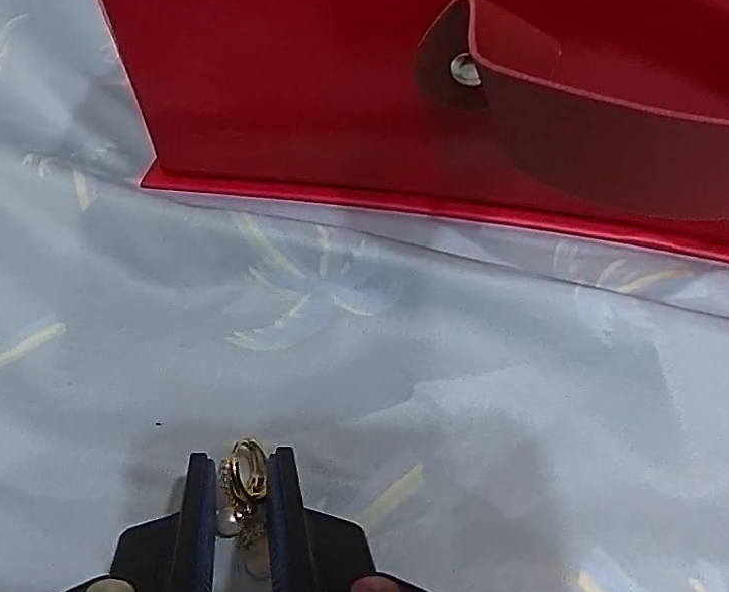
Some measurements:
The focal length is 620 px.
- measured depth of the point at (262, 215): 17.6 centimetres
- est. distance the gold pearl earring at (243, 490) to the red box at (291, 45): 10.5 centimetres
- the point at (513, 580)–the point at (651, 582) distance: 3.1 centimetres
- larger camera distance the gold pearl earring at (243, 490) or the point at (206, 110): the point at (206, 110)
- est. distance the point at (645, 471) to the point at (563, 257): 6.2 centimetres
